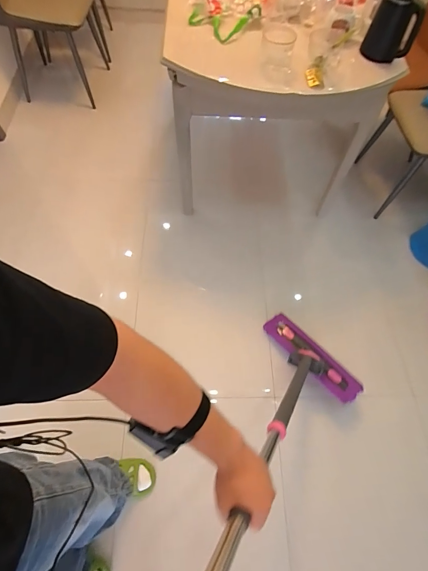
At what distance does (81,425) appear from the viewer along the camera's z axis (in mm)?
1208

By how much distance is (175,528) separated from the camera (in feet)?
3.62

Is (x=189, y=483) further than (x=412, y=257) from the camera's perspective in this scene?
No

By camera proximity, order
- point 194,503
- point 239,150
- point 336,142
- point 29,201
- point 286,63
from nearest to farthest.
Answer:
point 286,63
point 194,503
point 336,142
point 239,150
point 29,201

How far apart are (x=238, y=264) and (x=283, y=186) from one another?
0.60 m

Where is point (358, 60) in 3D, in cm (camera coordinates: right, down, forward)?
(53.7, -83.6, 118.0)

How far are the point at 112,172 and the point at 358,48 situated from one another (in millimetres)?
1578

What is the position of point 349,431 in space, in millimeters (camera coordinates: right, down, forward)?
(514, 552, 1169)

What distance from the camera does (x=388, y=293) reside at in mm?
1694

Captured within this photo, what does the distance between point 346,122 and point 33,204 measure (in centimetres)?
194.1

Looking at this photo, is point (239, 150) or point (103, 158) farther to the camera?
point (103, 158)

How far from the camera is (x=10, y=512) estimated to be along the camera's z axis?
413 mm

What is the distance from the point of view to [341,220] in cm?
179.4

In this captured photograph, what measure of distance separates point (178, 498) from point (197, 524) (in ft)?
0.37

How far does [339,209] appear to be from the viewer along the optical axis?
5.814ft

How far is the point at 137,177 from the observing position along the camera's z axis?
7.042 feet

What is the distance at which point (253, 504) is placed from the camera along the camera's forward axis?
1.388 ft

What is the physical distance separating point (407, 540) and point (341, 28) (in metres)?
2.07

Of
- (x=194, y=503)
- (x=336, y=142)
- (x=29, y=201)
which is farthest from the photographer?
(x=29, y=201)

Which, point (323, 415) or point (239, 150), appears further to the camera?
point (239, 150)

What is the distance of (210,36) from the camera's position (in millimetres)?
1255

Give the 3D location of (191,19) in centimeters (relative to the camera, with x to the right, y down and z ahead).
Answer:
(-8.6, -101.8, 123.6)

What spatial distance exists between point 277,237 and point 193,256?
59.7 cm
